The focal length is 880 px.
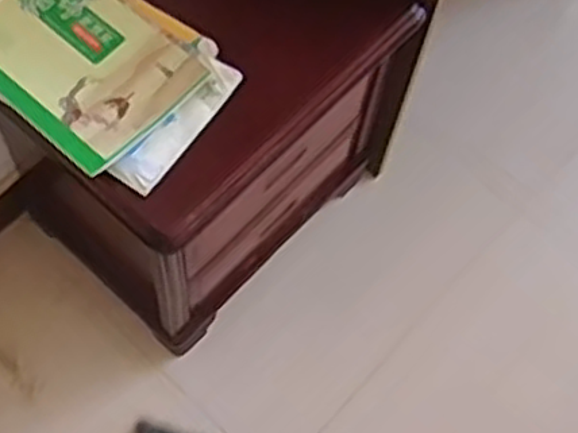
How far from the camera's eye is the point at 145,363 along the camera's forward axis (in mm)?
1379

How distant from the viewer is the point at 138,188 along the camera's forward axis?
3.118 feet

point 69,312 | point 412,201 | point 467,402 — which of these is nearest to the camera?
point 69,312

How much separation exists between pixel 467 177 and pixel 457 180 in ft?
0.057

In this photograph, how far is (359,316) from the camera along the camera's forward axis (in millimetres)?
1698

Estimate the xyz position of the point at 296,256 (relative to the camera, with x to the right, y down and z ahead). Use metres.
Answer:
(0.012, 0.075, 1.658)

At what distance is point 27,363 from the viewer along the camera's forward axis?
133.6 cm

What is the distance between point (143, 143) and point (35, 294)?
1.702ft

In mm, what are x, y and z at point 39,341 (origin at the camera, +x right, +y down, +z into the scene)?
(-389, 197, 1348)

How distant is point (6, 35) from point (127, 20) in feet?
0.464

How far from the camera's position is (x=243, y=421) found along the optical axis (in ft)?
5.796

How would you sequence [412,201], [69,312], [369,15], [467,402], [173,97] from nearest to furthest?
[173,97]
[369,15]
[69,312]
[412,201]
[467,402]

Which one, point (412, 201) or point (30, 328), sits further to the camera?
point (412, 201)

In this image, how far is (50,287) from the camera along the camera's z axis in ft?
4.507

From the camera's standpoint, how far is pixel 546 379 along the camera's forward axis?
5.364 feet

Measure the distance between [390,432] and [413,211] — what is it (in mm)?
476

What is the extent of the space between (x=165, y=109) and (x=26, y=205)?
477 mm

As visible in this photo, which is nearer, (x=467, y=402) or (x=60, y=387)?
(x=60, y=387)

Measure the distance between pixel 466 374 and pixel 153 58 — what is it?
0.971 metres

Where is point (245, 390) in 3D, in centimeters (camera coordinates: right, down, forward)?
(-8.8, 34.7, 175.9)

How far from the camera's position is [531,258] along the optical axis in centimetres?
154.4

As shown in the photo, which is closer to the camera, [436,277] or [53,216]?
[53,216]

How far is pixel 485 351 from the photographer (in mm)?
1661
